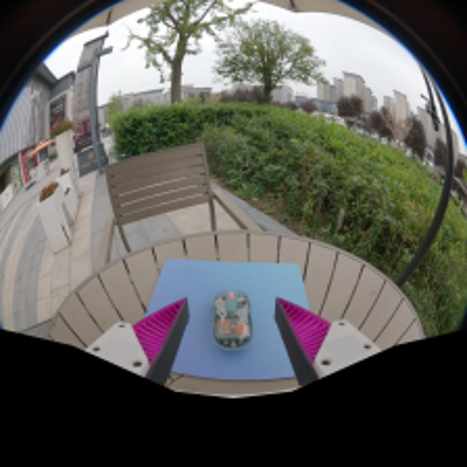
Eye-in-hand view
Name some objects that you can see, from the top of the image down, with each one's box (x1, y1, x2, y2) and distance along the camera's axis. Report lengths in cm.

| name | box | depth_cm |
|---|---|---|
| brown slatted chair | [98, 144, 263, 267] | 73.7 |
| blue mouse pad | [146, 259, 309, 379] | 30.5 |

